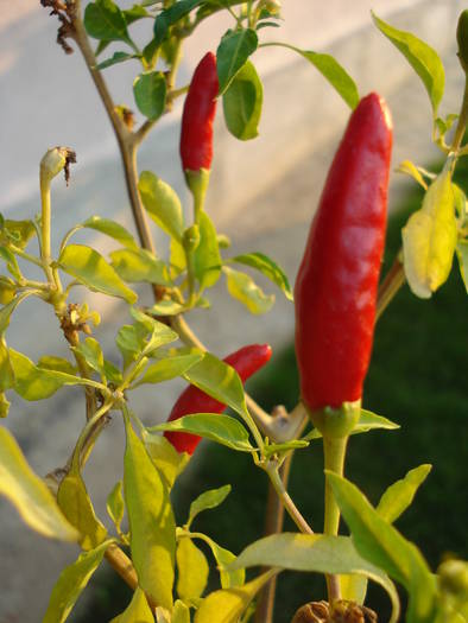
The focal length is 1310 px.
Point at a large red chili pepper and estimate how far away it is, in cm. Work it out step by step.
Position in the image: (345, 262)
Edge pixels: (321, 407), (371, 94)
Apparent size = √((371 - 321)² + (407 - 94)²) = 317 px
True size ≈ 5.5 cm
Depth = focal length × true size / apparent size = 1310 × 5.5 / 317 = 22.7 cm
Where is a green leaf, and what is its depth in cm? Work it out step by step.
Position in the image: (150, 521)
Edge pixels: (126, 417), (164, 606)
Apparent size = √((164 - 126)² + (606 - 417)²) = 193 px
True size ≈ 3.5 cm
Depth = focal length × true size / apparent size = 1310 × 3.5 / 193 = 23.8 cm
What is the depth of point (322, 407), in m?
0.235
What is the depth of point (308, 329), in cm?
23.1
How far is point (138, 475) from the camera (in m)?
0.239
